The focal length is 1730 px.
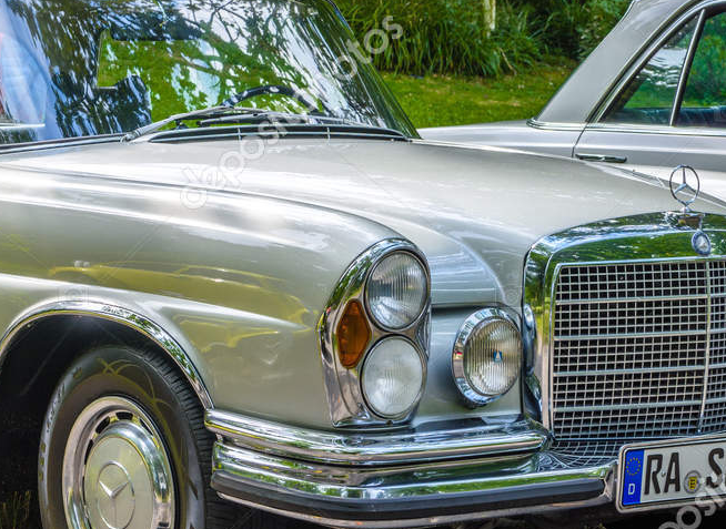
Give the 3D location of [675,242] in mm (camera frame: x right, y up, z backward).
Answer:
(781, 56, -4438)

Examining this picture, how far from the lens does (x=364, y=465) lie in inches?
151

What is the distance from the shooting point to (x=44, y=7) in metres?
5.12

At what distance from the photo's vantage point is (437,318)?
411 cm

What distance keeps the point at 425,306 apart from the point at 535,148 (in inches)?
159

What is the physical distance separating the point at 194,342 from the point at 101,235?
45cm

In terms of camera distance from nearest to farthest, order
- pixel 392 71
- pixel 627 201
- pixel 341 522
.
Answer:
pixel 341 522, pixel 627 201, pixel 392 71

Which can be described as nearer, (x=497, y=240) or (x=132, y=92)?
(x=497, y=240)

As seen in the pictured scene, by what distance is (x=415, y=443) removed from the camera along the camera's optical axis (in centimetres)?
392

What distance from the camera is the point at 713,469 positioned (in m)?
4.34

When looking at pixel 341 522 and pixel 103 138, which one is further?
pixel 103 138

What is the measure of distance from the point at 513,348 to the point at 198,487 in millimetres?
828

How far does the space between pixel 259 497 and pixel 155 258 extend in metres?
0.71

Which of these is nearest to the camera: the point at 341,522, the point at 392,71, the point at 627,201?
the point at 341,522

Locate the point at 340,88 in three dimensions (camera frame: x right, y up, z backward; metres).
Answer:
(-0.07, 0.57, -5.55)

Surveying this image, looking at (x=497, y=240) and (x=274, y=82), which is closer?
(x=497, y=240)

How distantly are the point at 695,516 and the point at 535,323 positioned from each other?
1432mm

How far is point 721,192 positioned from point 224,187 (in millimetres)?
1709

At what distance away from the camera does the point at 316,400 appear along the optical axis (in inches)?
154

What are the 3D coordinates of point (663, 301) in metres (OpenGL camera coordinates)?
(0.75, -0.09, -4.42)

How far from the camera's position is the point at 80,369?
449cm

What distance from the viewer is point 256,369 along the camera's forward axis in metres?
4.01

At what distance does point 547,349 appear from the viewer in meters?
4.20
